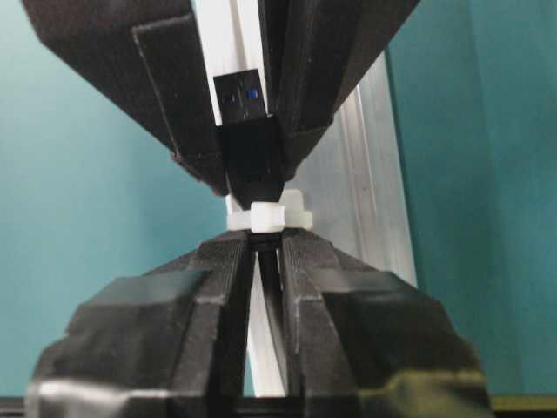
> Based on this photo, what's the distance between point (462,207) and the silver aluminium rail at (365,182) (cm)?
4.4cm
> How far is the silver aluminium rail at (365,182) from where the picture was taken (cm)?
20.5cm
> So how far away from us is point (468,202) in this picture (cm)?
22.1cm
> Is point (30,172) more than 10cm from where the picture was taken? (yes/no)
yes
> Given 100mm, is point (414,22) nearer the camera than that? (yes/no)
no
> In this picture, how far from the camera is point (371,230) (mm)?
204mm
